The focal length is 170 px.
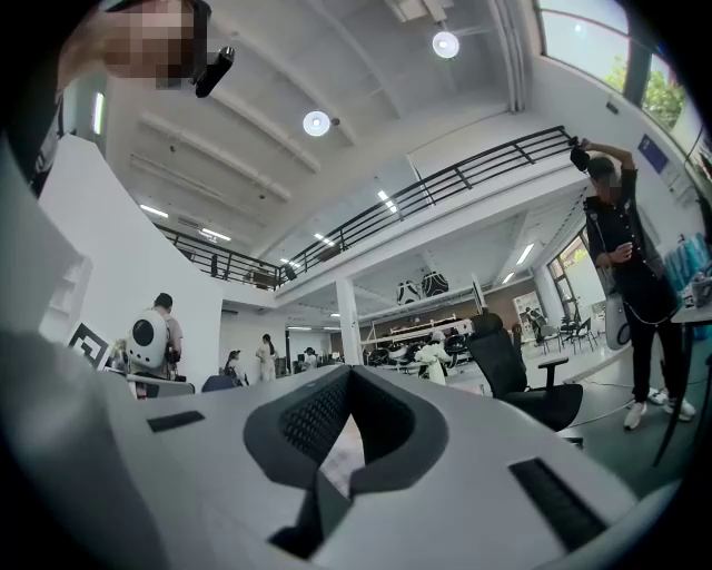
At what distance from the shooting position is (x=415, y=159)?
3.125 metres

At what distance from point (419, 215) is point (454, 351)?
197.4 centimetres

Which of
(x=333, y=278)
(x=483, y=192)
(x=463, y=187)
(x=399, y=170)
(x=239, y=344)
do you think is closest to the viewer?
(x=483, y=192)

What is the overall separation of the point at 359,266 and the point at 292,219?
3.624 metres

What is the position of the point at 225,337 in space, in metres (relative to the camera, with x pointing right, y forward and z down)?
(-3.462, 3.743, 1.473)

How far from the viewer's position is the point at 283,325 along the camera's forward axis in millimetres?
5317

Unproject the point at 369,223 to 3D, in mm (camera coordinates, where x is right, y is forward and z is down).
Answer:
(358, 3688, -1365)

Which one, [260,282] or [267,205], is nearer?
[260,282]

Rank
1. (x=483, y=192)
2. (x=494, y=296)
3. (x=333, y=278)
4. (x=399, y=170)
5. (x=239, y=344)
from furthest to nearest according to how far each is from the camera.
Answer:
(x=494, y=296)
(x=399, y=170)
(x=239, y=344)
(x=333, y=278)
(x=483, y=192)

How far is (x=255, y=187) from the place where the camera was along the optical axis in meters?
4.854

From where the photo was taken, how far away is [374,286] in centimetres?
451.8

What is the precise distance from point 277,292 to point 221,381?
9.649 ft

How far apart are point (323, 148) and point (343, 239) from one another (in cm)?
322.7

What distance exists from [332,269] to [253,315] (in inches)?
125.79

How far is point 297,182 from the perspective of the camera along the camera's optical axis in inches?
200.63

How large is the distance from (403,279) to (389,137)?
3740mm

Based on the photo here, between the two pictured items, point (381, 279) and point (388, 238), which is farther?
point (381, 279)

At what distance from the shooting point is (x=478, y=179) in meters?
2.141

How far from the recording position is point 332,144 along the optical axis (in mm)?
4102

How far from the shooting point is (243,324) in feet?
14.070

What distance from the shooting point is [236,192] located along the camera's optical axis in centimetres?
479.0

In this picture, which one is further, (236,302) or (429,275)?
(236,302)

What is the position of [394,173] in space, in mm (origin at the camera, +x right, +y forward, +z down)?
(1271, 4683, -3483)
